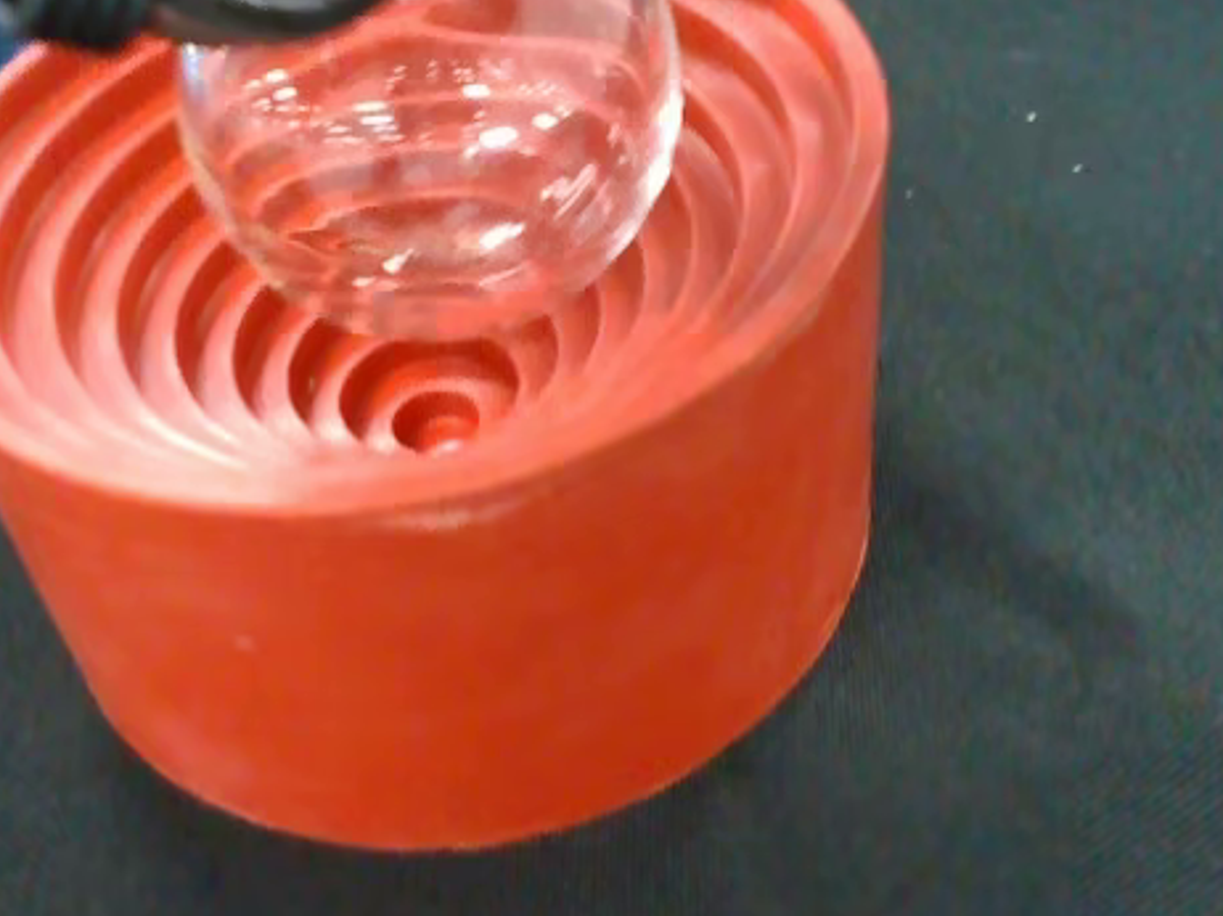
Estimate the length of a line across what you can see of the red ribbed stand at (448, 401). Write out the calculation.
True size ≈ 8.1 cm
Edge pixels: (2, 518), (881, 289)
Size in pixels = √((881 - 2)² + (518 - 289)²) = 908 px
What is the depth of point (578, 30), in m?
0.143
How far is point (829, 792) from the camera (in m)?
0.154
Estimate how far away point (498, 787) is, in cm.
14.8
